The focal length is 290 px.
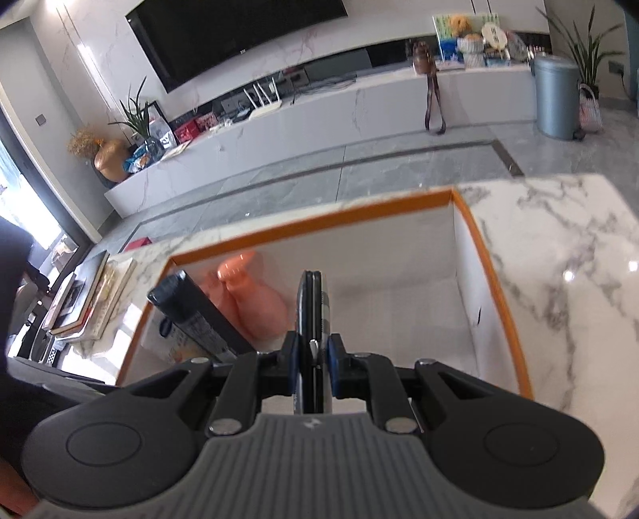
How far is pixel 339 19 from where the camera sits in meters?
1.158

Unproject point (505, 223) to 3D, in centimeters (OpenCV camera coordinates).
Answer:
(23.2, -5.5, 30.9)

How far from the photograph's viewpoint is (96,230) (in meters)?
2.152

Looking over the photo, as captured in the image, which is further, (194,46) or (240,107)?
(240,107)

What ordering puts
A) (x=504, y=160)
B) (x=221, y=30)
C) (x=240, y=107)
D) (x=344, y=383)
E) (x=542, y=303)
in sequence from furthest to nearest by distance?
(x=240, y=107) > (x=221, y=30) > (x=504, y=160) > (x=542, y=303) > (x=344, y=383)

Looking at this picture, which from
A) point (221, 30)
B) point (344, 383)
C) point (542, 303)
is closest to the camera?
point (344, 383)

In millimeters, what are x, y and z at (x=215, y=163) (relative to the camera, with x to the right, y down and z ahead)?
(-609, -653, 1699)

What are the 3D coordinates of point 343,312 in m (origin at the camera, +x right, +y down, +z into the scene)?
(0.030, 0.045, 0.309)

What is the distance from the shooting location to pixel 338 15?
3.560 feet

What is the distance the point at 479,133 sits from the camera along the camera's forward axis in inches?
46.81

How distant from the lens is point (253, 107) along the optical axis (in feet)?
5.138

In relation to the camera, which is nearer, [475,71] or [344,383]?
[344,383]

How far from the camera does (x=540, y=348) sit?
0.667 ft

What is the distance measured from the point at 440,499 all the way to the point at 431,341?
9.30 inches

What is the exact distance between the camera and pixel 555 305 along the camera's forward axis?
220 millimetres

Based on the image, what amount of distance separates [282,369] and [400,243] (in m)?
0.194

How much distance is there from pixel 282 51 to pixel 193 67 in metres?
0.536

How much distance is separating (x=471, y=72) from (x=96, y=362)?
1713mm

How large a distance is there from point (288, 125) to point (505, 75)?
117.3 centimetres

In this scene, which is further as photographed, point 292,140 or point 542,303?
point 292,140

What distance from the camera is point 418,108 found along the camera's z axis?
126.7cm

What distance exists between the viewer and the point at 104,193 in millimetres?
2155

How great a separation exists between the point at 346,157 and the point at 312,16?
79.1cm
